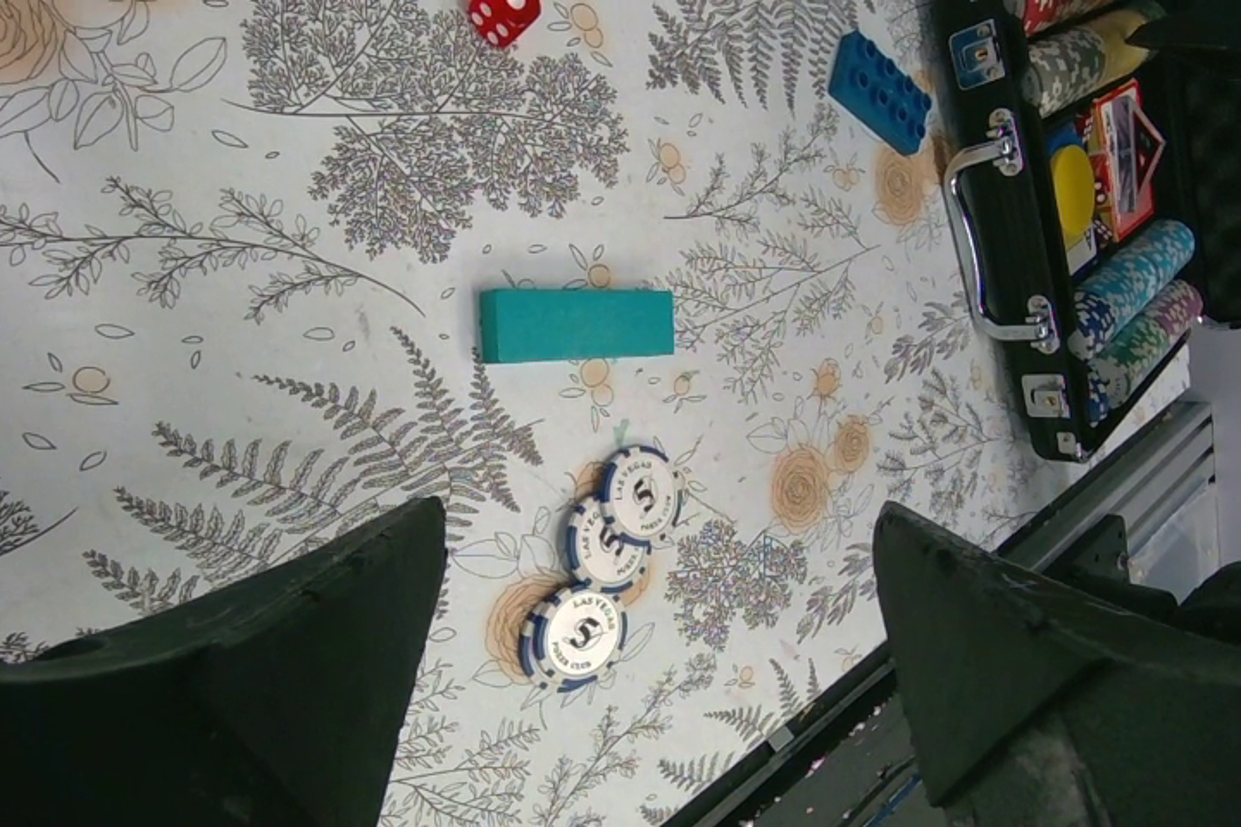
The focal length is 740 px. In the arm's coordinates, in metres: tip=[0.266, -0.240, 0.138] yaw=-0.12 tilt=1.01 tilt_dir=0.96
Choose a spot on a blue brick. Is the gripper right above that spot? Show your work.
Blue brick: at (871, 87)
Going straight down, the gripper lands at: (429, 467)
Gap right in the picture ≈ 0.211 m
Gap up in the picture ≈ 0.177 m
Picture right, in the arm's axes = (cos(yaw), sin(yaw)) = (cos(-0.12), sin(-0.12)) = (0.993, -0.120)
Picture up, in the arm's axes = (-sin(yaw), cos(yaw)) = (0.120, 0.993)
Move = gap right × picture right + gap up × picture up = 0.211 × (0.993, -0.120) + 0.177 × (0.120, 0.993) = (0.231, 0.150) m
Goal = tip + move = (0.266, -0.240) + (0.231, 0.150) = (0.497, -0.090) m
Distance to move = √(0.231² + 0.150²) = 0.275 m
Lined up (within 0.02 m)? 0.275 ≥ 0.02, so no
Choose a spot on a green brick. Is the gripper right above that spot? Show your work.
Green brick: at (545, 326)
Going straight down, the gripper lands at: (429, 467)
Gap right in the picture ≈ 0.036 m
Gap up in the picture ≈ 0.049 m
Picture right, in the arm's axes = (cos(yaw), sin(yaw)) = (cos(-0.12), sin(-0.12)) = (0.993, -0.120)
Picture up, in the arm's axes = (-sin(yaw), cos(yaw)) = (0.120, 0.993)
Move = gap right × picture right + gap up × picture up = 0.036 × (0.993, -0.120) + 0.049 × (0.120, 0.993) = (0.042, 0.044) m
Goal = tip + move = (0.266, -0.240) + (0.042, 0.044) = (0.308, -0.196) m
Distance to move = √(0.042² + 0.044²) = 0.061 m
Lined up (within 0.02 m)? 0.061 ≥ 0.02, so no
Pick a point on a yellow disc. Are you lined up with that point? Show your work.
Yellow disc: at (1072, 176)
Going straight down, the gripper lands at: (429, 467)
Gap right in the picture ≈ 0.348 m
Gap up in the picture ≈ 0.152 m
Picture right, in the arm's axes = (cos(yaw), sin(yaw)) = (cos(-0.12), sin(-0.12)) = (0.993, -0.120)
Picture up, in the arm's axes = (-sin(yaw), cos(yaw)) = (0.120, 0.993)
Move = gap right × picture right + gap up × picture up = 0.348 × (0.993, -0.120) + 0.152 × (0.120, 0.993) = (0.364, 0.109) m
Goal = tip + move = (0.266, -0.240) + (0.364, 0.109) = (0.630, -0.131) m
Distance to move = √(0.364² + 0.109²) = 0.380 m
Lined up (within 0.02 m)? 0.380 ≥ 0.02, so no
